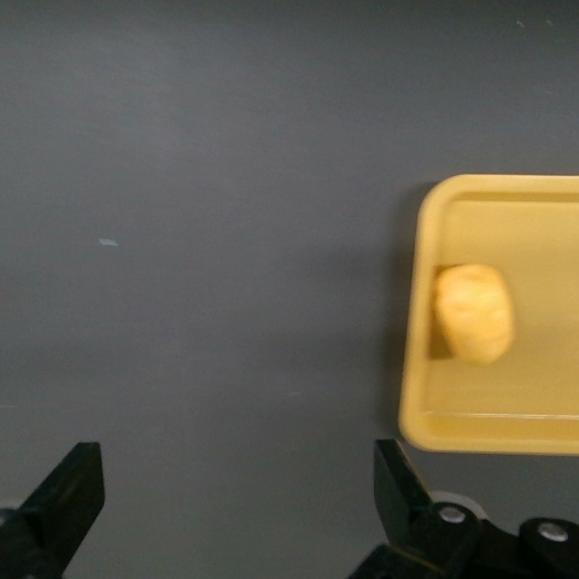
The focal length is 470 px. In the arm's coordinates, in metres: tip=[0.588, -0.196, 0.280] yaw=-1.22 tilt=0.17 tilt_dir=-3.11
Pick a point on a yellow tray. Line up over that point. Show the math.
Yellow tray: pixel (567, 240)
Spot straight below the gripper: (273, 286)
Error right in the image ≈ 0.264 m
Error up in the image ≈ 0.039 m
Image right, in the arm's axes = (cos(yaw), sin(yaw)) = (cos(-1.22), sin(-1.22)) = (0.344, -0.939)
Image up, in the arm's axes = (-sin(yaw), cos(yaw)) = (0.939, 0.344)
Move = error right · image right + error up · image up = 0.264 · (0.344, -0.939) + 0.039 · (0.939, 0.344) = (0.127, -0.234) m
Goal = tip + move = (0.588, -0.196) + (0.127, -0.234) = (0.715, -0.430) m
Length of the move = √(0.127² + (-0.234)²) = 0.266 m
Lined up before the move (within 0.02 m)? 0.266 ≥ 0.02, so no
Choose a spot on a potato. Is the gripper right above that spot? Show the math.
Potato: pixel (473, 300)
Spot straight below the gripper: (273, 286)
Error right in the image ≈ 0.164 m
Error up in the image ≈ -0.002 m
Image right, in the arm's axes = (cos(yaw), sin(yaw)) = (cos(-1.22), sin(-1.22)) = (0.344, -0.939)
Image up, in the arm's axes = (-sin(yaw), cos(yaw)) = (0.939, 0.344)
Move = error right · image right + error up · image up = 0.164 · (0.344, -0.939) + (-0.002) · (0.939, 0.344) = (0.055, -0.155) m
Goal = tip + move = (0.588, -0.196) + (0.055, -0.155) = (0.643, -0.351) m
Length of the move = √(0.055² + (-0.155)²) = 0.164 m
Lined up (within 0.02 m)? 0.164 ≥ 0.02, so no
